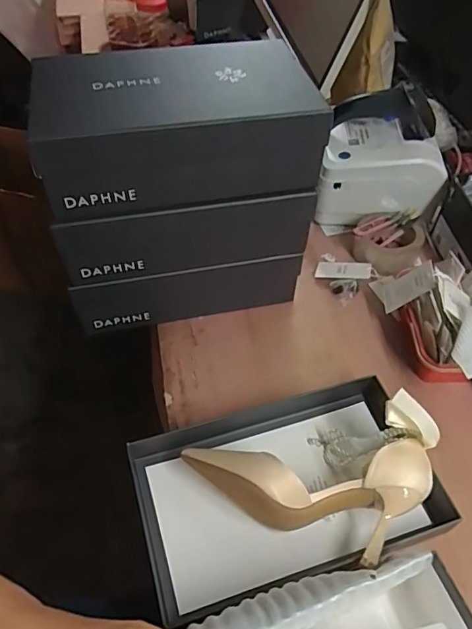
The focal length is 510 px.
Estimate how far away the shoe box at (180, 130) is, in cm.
57.1
